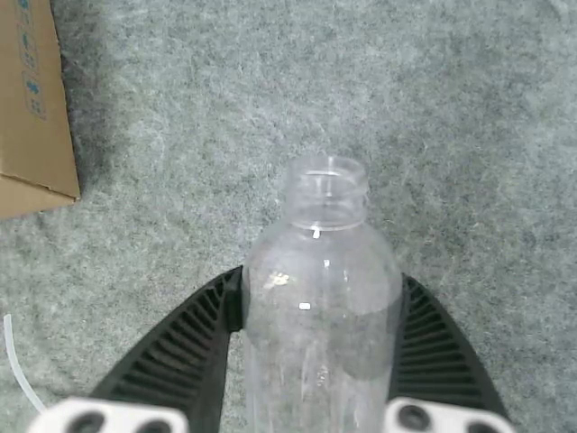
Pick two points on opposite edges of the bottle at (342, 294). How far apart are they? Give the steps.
Physical size ≈ 4.6 cm
Endpoints: (242, 294), (400, 294)
Apparent size = 400 - 242 = 158 px
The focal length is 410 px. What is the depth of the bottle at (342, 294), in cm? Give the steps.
Depth = focal length · physical size / apparent size = 410 · 4.6 / 158 = 11.9 cm
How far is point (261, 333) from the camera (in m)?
0.116
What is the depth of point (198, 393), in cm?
8.6
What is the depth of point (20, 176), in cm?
16.5
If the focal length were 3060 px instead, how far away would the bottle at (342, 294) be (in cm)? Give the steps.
Depth = focal length · physical size / apparent size = 3060 · 4.6 / 158 = 89.1 cm
